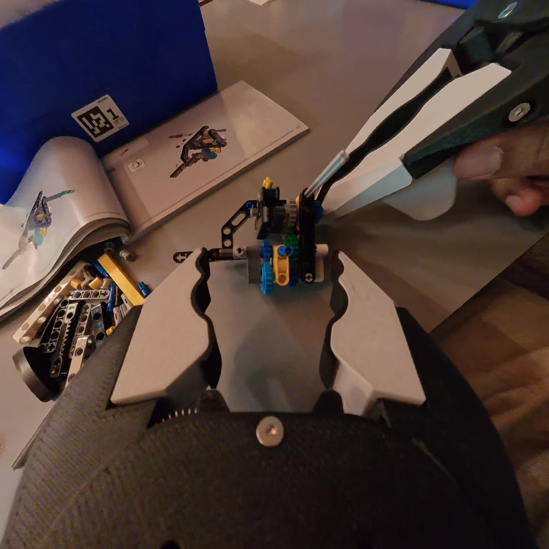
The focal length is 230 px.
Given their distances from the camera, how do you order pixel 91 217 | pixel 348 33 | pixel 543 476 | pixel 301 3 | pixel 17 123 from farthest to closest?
1. pixel 301 3
2. pixel 348 33
3. pixel 17 123
4. pixel 91 217
5. pixel 543 476

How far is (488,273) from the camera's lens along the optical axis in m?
0.141

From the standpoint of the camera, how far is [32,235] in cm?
19.8

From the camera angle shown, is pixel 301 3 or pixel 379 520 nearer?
pixel 379 520

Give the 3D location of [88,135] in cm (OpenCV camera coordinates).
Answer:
(-19.0, -14.2, 23.5)

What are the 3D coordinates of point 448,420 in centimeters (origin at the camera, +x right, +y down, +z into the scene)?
(4.2, 3.5, 5.6)

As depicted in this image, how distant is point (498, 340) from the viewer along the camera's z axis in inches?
6.41

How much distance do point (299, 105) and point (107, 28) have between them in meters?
0.173

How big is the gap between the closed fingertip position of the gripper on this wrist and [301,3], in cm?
42.5

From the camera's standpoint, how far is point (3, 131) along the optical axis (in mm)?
198

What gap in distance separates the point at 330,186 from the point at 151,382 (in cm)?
13.7

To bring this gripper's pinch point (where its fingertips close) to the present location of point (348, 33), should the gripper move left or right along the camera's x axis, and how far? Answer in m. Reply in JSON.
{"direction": "right", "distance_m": 0.090}

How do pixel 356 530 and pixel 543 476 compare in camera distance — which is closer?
pixel 356 530

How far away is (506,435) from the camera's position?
133 millimetres

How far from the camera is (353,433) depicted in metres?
0.050

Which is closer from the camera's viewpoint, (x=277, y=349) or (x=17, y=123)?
(x=277, y=349)

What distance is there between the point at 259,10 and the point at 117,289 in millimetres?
457

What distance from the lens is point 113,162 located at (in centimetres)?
24.1

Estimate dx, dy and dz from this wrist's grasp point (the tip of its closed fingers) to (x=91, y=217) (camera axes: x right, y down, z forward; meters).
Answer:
(-0.133, -0.027, 0.015)

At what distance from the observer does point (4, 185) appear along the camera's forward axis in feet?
0.735

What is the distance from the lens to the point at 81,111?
0.714 ft

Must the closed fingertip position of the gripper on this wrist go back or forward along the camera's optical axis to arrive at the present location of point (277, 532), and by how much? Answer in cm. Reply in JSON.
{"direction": "back", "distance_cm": 11.5}

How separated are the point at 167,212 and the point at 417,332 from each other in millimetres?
199

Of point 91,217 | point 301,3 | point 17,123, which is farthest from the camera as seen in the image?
point 301,3

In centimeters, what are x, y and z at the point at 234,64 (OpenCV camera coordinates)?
(-5.1, -26.6, 29.2)

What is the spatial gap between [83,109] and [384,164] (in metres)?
0.276

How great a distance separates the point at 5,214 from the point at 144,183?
0.472 feet
